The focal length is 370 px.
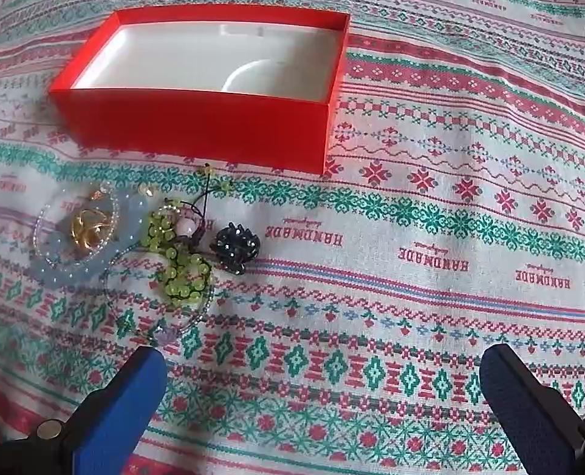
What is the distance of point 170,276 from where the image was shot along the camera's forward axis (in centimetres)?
19.0

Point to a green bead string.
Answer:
(181, 266)

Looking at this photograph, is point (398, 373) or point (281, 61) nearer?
point (398, 373)

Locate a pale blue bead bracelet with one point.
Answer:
(71, 270)

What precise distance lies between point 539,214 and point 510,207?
0.89 inches

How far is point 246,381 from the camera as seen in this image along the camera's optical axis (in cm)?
16.0

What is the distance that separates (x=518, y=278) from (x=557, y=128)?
0.481 feet

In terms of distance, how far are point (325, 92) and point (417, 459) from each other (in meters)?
0.196

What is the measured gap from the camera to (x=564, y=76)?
270 mm

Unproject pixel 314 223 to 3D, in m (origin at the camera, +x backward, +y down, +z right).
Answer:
(-0.201, -0.007, 0.012)

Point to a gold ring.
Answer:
(87,225)

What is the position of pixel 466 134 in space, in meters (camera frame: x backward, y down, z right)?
(-0.227, -0.070, 0.117)

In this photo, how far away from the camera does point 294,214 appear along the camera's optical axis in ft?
0.672

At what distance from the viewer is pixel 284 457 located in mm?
142

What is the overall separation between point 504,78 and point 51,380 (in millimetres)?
375

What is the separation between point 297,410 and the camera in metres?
0.151

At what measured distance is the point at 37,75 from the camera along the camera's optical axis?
25.9cm

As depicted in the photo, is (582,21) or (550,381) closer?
(550,381)

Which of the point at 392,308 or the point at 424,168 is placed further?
the point at 424,168

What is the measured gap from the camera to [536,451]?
0.063 metres
